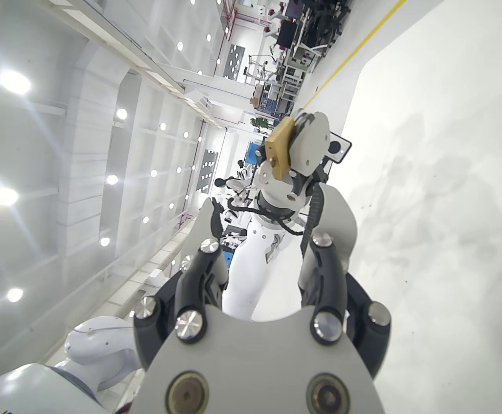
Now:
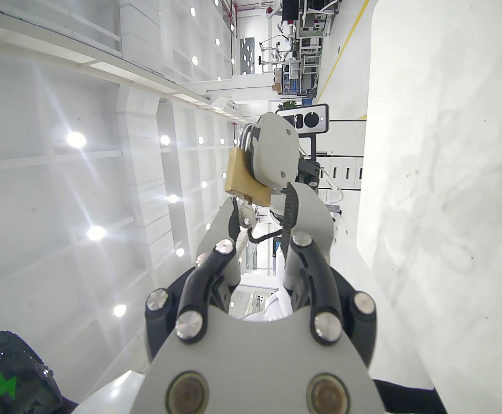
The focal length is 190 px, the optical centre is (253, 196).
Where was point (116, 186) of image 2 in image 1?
[48, 148]
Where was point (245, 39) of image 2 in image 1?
[236, 46]
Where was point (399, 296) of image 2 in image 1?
hidden
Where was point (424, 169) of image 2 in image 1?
[375, 204]
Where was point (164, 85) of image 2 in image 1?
[139, 58]
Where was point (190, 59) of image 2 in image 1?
[176, 42]
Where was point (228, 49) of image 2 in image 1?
[216, 48]
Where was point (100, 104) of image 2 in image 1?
[59, 51]
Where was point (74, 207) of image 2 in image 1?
out of view
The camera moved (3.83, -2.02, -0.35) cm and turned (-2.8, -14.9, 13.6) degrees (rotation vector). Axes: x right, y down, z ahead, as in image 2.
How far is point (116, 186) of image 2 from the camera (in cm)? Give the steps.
Same point in image 1: (48, 148)
Lens distortion: too large to triangulate
Depth by eye ≈ 311.1 cm
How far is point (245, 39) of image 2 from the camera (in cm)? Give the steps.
Same point in image 1: (236, 46)
Lens distortion: small
Without the rotation = (236, 46) rotated by (2.8, 14.9, -13.6) degrees = (248, 35)
Disparity in y = 35 - 39 = -4 px, too small to triangulate
Depth by eye ≈ 576.1 cm
